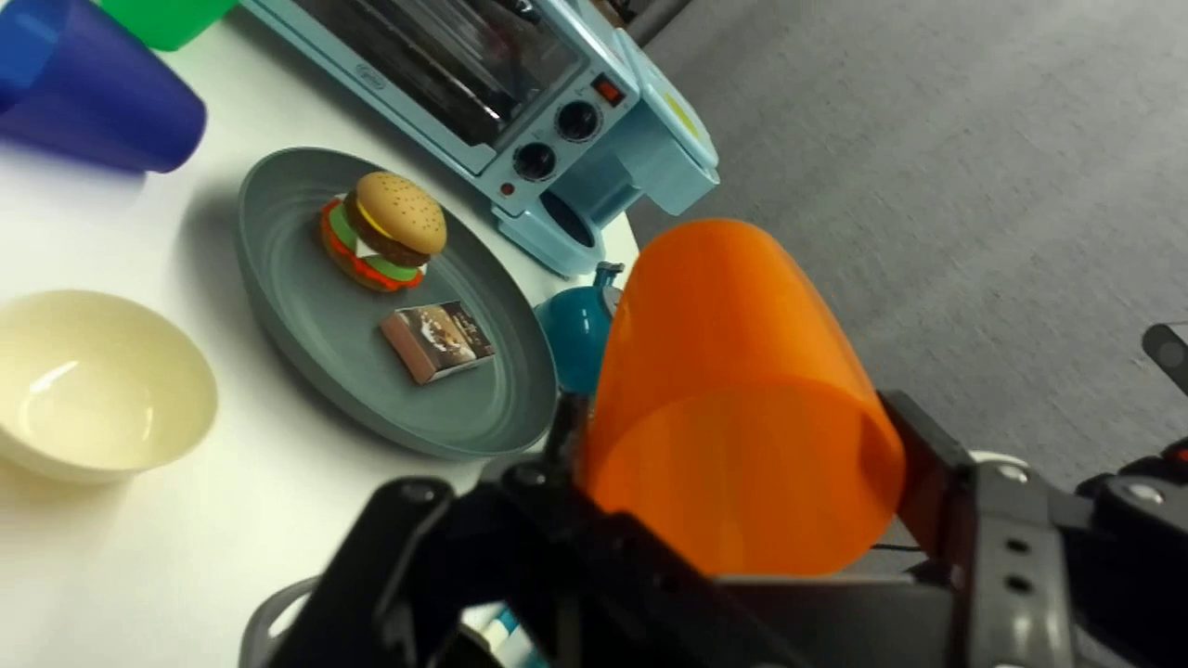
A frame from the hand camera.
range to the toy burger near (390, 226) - 428 millimeters
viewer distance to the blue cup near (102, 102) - 326 millimeters
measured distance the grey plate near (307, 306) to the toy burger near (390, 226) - 70 millimeters
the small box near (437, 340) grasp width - 50 millimeters
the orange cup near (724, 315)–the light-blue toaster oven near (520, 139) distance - 497 millimeters
